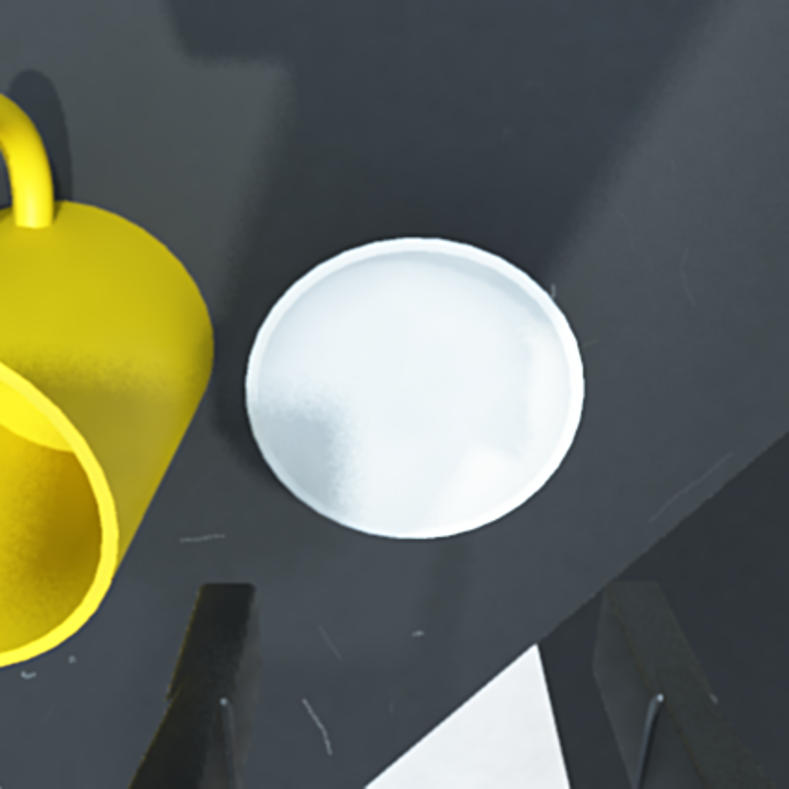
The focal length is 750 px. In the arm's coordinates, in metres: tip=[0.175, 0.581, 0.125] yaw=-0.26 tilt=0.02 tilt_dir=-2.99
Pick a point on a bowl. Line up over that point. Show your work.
Bowl: pixel (414, 388)
Where the gripper would land: (413, 356)
Offset right in the image ≈ 0.001 m
Offset up in the image ≈ -0.012 m
Image right, in the arm's axes = (cos(yaw), sin(yaw)) = (cos(-0.26), sin(-0.26)) = (0.966, -0.257)
Image up, in the arm's axes = (-sin(yaw), cos(yaw)) = (0.257, 0.966)
Move = offset right · image right + offset up · image up = 0.001 · (0.966, -0.257) + (-0.012) · (0.257, 0.966) = (-0.002, -0.012) m
Target = tip + move = (0.175, 0.581) + (-0.002, -0.012) = (0.173, 0.569) m
Length of the move = √((-0.002)² + (-0.012)²) = 0.012 m
Already lined up (within 0.02 m)? 0.012 < 0.02, so yes
